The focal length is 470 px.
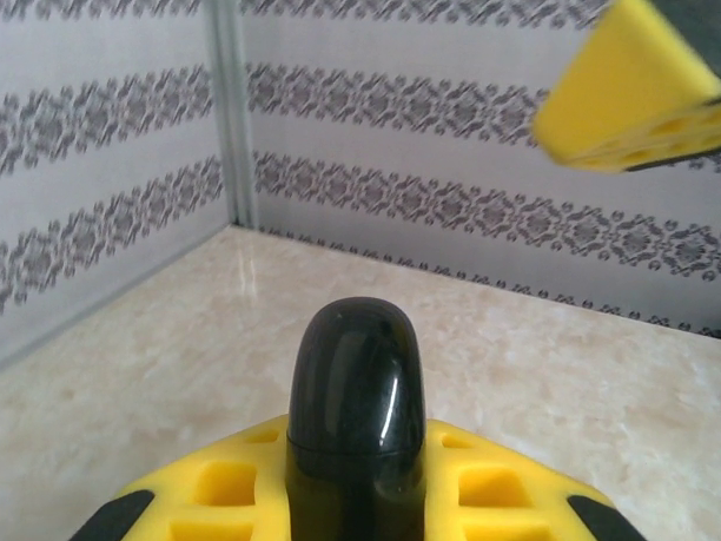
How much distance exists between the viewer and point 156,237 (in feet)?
2.133

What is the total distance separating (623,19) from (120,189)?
0.597m

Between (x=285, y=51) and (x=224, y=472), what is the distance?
67.9 centimetres

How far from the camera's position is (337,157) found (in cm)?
69.6

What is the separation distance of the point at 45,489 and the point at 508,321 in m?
0.474

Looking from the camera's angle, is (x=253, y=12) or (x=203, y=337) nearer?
(x=203, y=337)

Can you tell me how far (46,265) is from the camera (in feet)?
1.668

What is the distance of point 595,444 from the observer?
1.303ft

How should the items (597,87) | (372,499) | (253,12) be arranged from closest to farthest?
(372,499), (597,87), (253,12)

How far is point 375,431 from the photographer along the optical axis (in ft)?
0.198

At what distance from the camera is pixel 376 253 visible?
0.745 metres

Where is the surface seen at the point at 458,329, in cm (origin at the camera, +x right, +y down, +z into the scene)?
(11.3, 6.8, 53.2)

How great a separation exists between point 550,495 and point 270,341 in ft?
1.517

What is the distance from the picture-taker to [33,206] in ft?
1.585

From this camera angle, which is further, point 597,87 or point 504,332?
point 504,332

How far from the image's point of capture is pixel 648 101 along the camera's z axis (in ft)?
0.356

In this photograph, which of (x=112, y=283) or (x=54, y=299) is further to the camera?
(x=112, y=283)

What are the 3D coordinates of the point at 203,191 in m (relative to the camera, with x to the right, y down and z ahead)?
(-0.245, -0.123, 0.720)

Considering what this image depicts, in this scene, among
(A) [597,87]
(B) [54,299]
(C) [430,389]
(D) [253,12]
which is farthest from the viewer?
(D) [253,12]

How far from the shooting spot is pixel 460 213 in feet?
2.165

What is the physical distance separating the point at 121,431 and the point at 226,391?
3.68 inches

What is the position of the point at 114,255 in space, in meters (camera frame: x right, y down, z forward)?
(-0.317, -0.020, 0.592)

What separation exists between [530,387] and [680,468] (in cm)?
13.2
